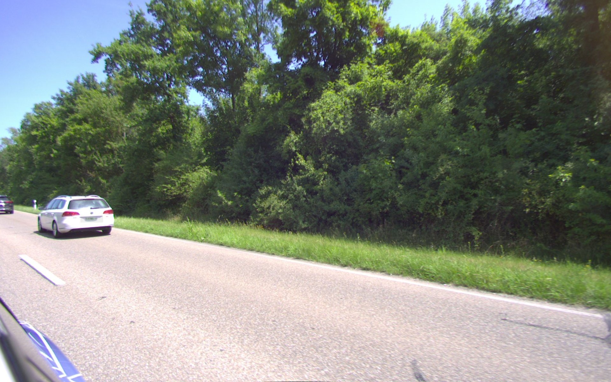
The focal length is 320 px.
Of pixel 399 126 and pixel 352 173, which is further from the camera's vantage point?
pixel 399 126

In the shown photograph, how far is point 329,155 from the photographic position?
1261 cm

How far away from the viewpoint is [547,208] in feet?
24.7

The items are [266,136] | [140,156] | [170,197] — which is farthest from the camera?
[140,156]

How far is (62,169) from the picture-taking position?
41.1m

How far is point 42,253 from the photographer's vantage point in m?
8.13

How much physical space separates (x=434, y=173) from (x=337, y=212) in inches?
141

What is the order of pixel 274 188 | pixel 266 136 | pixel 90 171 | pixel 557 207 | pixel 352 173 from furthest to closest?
1. pixel 90 171
2. pixel 266 136
3. pixel 274 188
4. pixel 352 173
5. pixel 557 207

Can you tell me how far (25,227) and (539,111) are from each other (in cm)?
2178

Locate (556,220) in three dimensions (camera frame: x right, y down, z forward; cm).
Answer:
(678, 79, 841)

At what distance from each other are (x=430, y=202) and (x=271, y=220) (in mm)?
6060

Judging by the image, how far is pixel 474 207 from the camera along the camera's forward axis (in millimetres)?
8773

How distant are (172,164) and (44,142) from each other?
38175mm

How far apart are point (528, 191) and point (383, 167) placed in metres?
4.15

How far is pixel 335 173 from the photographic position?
12787 millimetres

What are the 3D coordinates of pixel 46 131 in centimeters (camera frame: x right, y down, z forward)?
(-3514, -779, 4384)

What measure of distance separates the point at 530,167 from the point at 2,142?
88.2m

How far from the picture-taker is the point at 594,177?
7.51 m

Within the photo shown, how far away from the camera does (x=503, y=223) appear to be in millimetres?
8821

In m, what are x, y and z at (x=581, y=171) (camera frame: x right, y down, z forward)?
(6.66, -0.42, 7.53)

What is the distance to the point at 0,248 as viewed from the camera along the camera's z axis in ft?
30.0

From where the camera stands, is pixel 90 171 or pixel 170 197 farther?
pixel 90 171

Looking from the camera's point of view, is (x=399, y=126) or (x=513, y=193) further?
(x=399, y=126)
